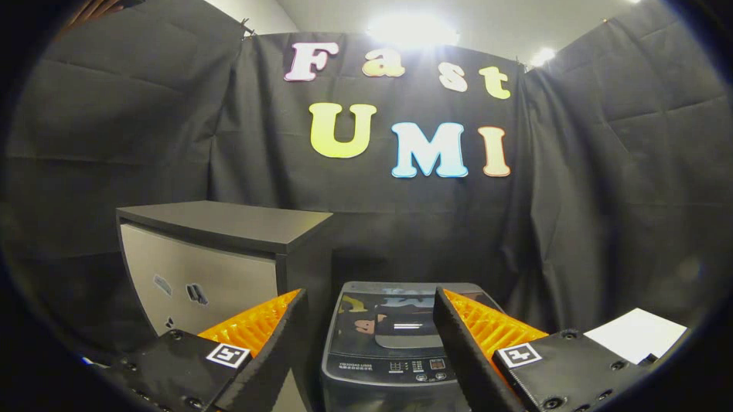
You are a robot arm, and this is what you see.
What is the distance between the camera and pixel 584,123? 0.778m
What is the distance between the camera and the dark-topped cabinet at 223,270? 0.302m
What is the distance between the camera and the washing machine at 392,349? 0.392m
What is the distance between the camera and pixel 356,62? 1.199m
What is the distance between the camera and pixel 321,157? 1.176m
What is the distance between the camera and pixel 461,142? 1.173m
